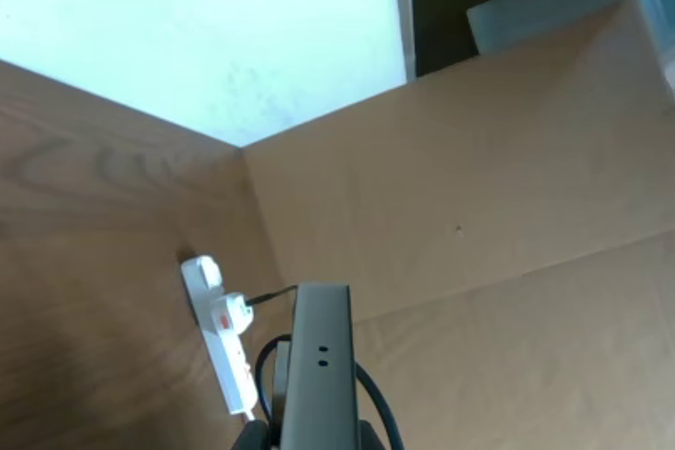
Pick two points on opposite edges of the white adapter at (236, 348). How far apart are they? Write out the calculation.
True size: about 20.5 cm
Edges: (203, 256), (255, 402)
Size in the image = sqrt((255 - 203)^2 + (402 - 256)^2) = 155 px
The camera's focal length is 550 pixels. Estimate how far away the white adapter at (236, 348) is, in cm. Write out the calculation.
Depth = focal length * true size / size in the image = 550 * 20.5 / 155 = 72.7 cm
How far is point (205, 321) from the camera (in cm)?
69.3
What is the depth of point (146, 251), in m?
0.630
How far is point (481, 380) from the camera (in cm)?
103.8
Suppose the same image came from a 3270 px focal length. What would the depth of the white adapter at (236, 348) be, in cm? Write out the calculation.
Depth = focal length * true size / size in the image = 3270 * 20.5 / 155 = 432.5 cm
